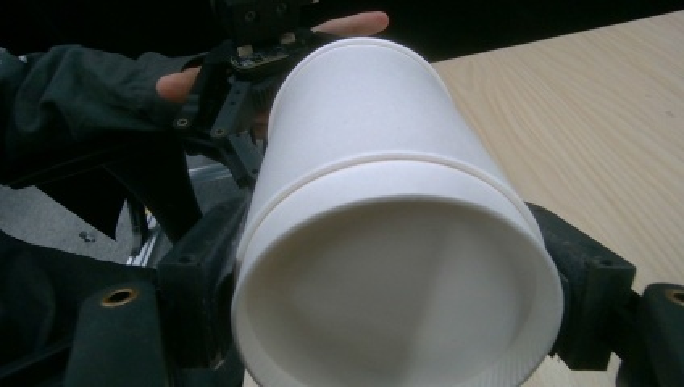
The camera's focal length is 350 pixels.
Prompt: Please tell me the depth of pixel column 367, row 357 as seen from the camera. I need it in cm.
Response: 7.8 cm.

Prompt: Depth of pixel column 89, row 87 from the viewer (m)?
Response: 0.333 m.

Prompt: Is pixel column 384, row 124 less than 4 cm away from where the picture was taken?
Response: Nope.

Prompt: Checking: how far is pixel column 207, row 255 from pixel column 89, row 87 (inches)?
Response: 14.2 in.

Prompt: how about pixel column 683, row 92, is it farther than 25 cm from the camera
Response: Yep.

